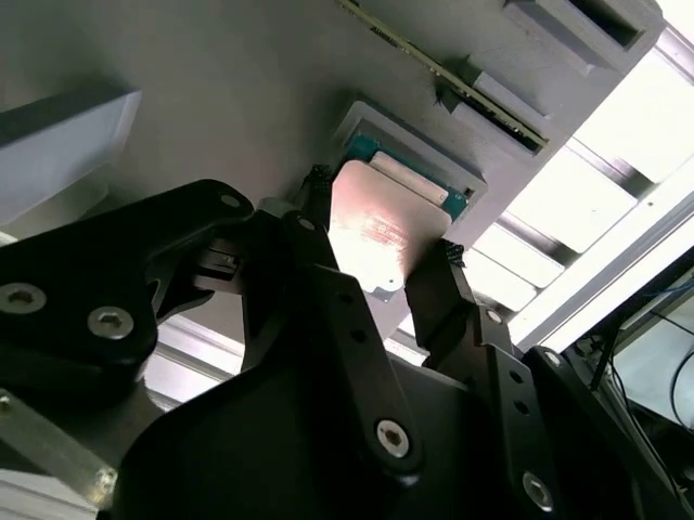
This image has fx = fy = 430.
Please report the distance between the lens and the cpu located at (385, 232). Roughly is fine.
~15 centimetres
Find the distance between the cpu located at (385, 232) and the spot at pixel (621, 229). Roughly is fine.
~11 centimetres
How far back from the spot at pixel (600, 428) is the spot at pixel (255, 154) along the optical axis? Roughly is fine.
~8 centimetres
Where along the depth axis is the spot at pixel (600, 23), counting from the camera? Roughly is fine.
~12 centimetres
Depth reading at the spot at pixel (621, 229)? Roughly is fine.
~18 centimetres
Now determine: the spot at pixel (618, 345) or the spot at pixel (425, 215), which is farther from the camera?
the spot at pixel (618, 345)
